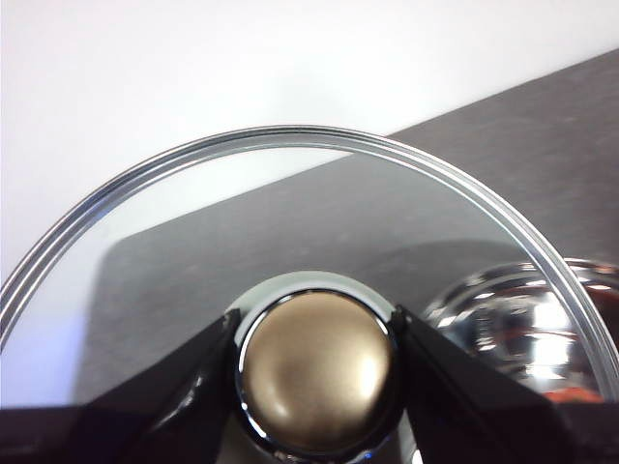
Along the viewing direction, how far away is the spot at pixel (x=166, y=43)? Roughly is fine.
=> around 626 millimetres
Looking at this photo, what's the depth of the spot at pixel (x=133, y=389)? Roughly is fine.
=> around 86 millimetres
In this picture, how far from the camera is the spot at pixel (x=397, y=378)? Roughly is fine.
=> around 108 millimetres
What's nearer the camera in this picture, the spot at pixel (x=108, y=36) or the spot at pixel (x=523, y=101)?
=> the spot at pixel (x=108, y=36)
